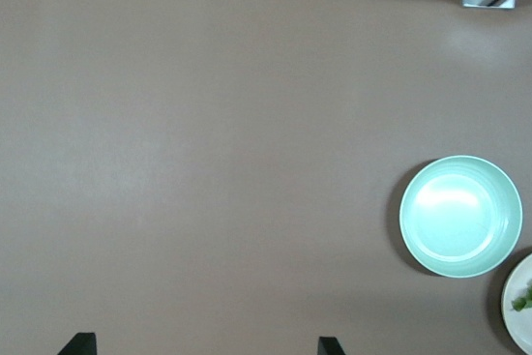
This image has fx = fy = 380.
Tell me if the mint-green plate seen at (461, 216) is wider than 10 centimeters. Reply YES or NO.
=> YES
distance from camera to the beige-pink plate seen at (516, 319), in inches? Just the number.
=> 24.5
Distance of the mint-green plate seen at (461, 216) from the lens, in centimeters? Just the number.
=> 62.1
